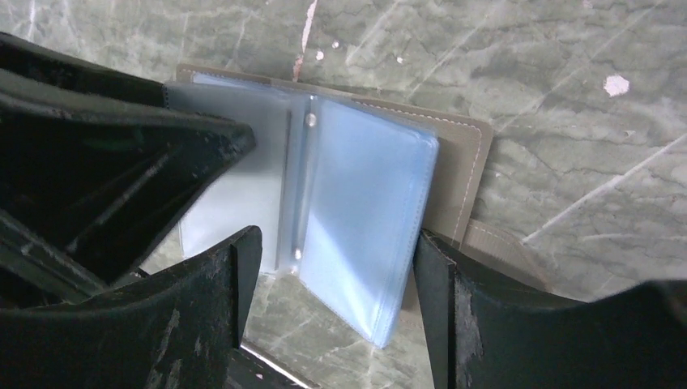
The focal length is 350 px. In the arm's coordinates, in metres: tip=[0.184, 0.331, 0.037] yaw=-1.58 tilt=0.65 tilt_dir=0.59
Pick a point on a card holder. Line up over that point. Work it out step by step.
Card holder: at (327, 186)
Going straight down, the gripper lands at: (344, 228)
Error right in the picture ≈ -0.011 m
Error up in the picture ≈ 0.016 m
Picture right, in the arm's axes = (cos(yaw), sin(yaw)) = (cos(-1.58), sin(-1.58)) = (-0.009, -1.000)
Picture up, in the arm's axes = (-sin(yaw), cos(yaw)) = (1.000, -0.009)
Move = error right × picture right + error up × picture up = -0.011 × (-0.009, -1.000) + 0.016 × (1.000, -0.009) = (0.016, 0.011) m
New position = tip + move = (0.184, 0.331) + (0.016, 0.011) = (0.200, 0.342) m
Distance to move = √(0.016² + 0.011²) = 0.019 m
Lined up already (within 0.02 m)? 0.019 < 0.02, so yes
